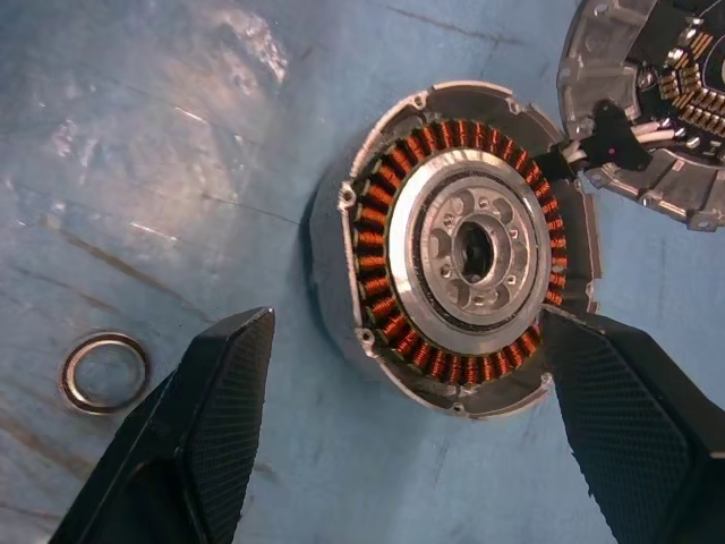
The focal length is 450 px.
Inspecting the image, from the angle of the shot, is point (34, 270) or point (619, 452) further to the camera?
point (34, 270)

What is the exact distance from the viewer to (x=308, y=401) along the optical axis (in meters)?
0.140

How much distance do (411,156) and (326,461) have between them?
0.325 feet

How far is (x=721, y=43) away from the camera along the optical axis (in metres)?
0.116

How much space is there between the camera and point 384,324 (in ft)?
0.409

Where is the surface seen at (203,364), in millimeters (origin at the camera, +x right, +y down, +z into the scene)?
(-25, 15, 72)

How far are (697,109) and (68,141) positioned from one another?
0.552 feet

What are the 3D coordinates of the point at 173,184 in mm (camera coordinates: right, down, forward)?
(-52, -26, 126)

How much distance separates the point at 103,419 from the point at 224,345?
0.060m

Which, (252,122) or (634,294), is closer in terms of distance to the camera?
(252,122)

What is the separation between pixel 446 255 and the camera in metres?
0.134

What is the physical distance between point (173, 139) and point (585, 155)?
0.123 m

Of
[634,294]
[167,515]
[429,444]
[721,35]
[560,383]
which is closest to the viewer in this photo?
[167,515]

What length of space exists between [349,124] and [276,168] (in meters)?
0.031

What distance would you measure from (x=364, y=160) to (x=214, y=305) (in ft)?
0.195

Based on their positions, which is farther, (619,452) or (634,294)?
(634,294)

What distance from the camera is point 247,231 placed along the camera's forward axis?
136 mm

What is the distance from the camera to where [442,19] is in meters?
0.172

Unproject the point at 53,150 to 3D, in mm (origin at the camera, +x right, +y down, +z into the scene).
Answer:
(-77, -32, 112)

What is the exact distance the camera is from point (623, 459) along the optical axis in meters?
0.070

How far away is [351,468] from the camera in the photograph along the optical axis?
14.9 centimetres

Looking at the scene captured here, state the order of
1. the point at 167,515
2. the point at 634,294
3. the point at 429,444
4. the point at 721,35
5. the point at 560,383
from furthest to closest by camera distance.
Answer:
the point at 634,294 > the point at 429,444 > the point at 721,35 > the point at 560,383 > the point at 167,515

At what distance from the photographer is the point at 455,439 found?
0.171 metres
